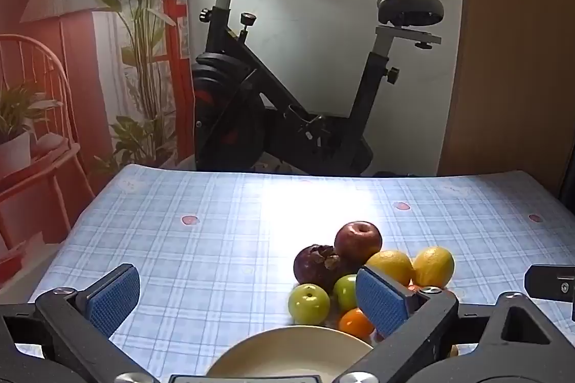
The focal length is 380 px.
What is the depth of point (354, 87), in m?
1.449
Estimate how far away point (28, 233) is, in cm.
88.5
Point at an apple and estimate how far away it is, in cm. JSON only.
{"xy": [309, 302], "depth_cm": 39.4}
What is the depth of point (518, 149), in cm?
68.7
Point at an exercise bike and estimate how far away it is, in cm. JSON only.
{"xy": [235, 127], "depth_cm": 143.2}
